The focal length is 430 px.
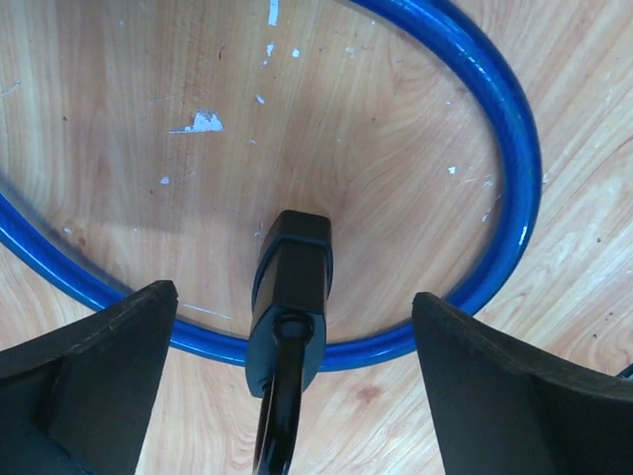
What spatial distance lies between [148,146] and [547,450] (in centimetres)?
13.9

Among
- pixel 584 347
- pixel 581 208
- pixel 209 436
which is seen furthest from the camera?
pixel 209 436

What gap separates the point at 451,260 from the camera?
0.178 metres

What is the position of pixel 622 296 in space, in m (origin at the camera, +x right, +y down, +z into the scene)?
(0.133, 0.026, 0.191)

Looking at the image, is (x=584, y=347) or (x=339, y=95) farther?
(x=584, y=347)

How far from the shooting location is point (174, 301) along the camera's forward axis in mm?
148

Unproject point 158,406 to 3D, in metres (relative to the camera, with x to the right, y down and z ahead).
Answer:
(-0.096, 0.102, 0.251)

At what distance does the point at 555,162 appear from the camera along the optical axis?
150 millimetres

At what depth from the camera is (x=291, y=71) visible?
0.427 feet

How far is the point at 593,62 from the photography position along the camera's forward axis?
129 millimetres

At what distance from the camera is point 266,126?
141mm

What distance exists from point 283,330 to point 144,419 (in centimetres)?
4.7

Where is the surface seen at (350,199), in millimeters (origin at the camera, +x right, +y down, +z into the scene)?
(12, -14, 159)

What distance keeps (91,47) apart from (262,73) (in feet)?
0.170

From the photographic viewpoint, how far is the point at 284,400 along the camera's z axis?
118 mm

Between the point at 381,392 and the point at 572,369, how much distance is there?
167mm

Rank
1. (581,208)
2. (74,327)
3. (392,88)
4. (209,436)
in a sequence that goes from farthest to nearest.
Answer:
1. (209,436)
2. (581,208)
3. (392,88)
4. (74,327)

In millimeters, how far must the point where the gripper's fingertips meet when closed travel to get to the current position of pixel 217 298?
58

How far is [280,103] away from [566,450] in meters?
0.114

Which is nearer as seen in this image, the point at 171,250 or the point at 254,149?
the point at 254,149

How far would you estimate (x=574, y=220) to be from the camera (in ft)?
0.542

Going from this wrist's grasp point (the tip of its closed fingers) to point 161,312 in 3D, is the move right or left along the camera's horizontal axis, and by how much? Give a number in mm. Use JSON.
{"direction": "left", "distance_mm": 41}

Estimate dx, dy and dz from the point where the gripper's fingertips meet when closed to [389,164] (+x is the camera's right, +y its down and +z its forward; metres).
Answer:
(0.033, -0.045, 0.001)

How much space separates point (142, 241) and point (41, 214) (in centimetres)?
4.0

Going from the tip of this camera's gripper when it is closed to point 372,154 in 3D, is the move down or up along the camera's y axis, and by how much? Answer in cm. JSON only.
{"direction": "up", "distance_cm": 4.8}

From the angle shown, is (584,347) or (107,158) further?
(584,347)

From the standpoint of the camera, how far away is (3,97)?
0.439 feet
